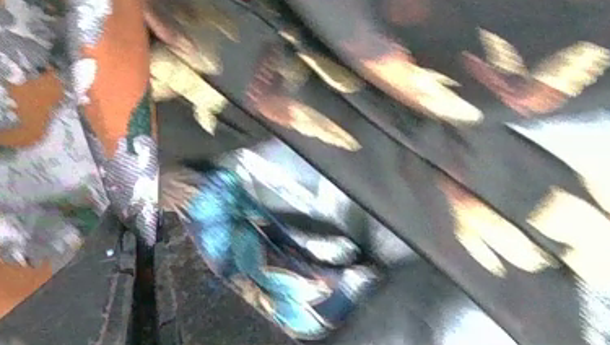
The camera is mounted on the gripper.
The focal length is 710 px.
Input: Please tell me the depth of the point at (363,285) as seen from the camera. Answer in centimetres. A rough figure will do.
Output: Approx. 17 centimetres.
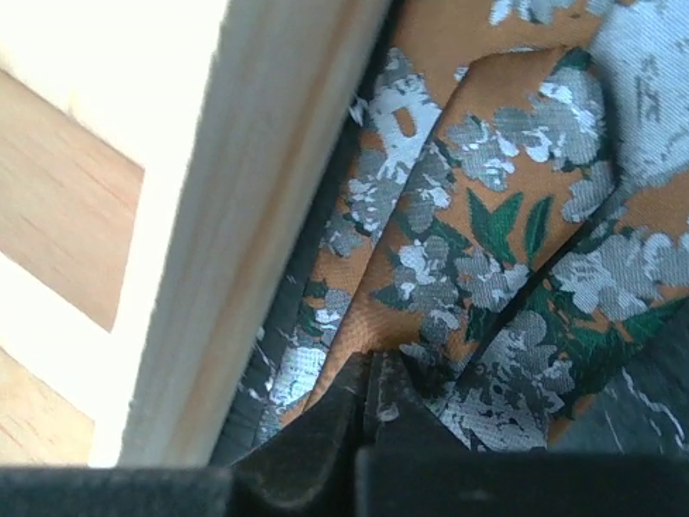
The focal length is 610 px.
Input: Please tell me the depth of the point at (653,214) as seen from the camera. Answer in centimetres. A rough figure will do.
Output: Approx. 11 centimetres.
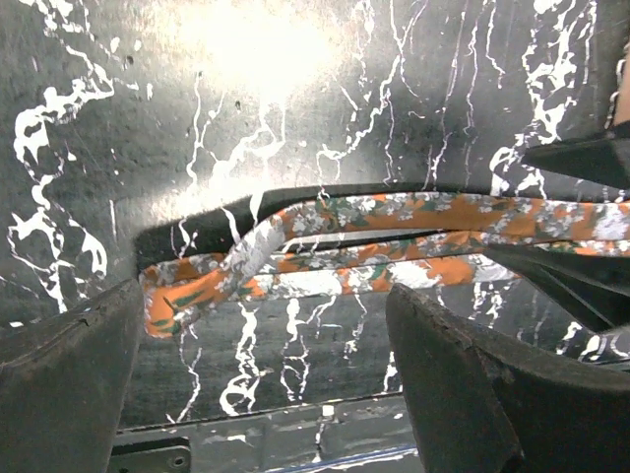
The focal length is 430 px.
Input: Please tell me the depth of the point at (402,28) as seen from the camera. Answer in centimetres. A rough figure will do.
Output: Approx. 28 centimetres.
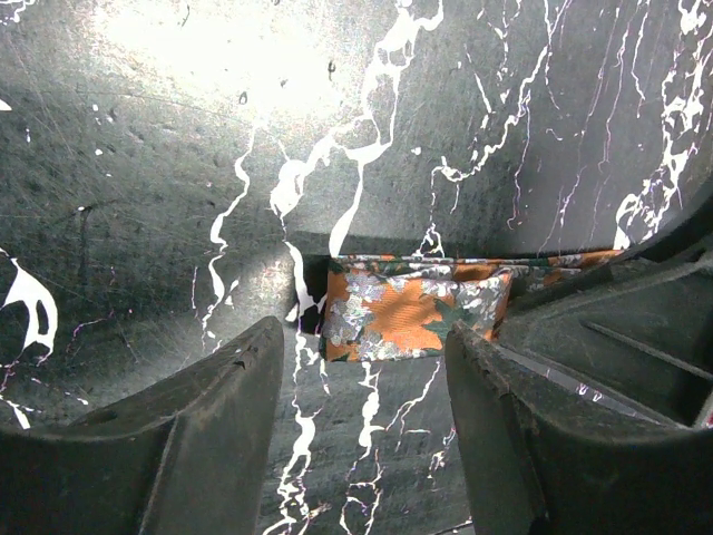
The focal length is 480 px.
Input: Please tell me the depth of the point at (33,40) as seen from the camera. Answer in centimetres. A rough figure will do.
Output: Approx. 13 centimetres.
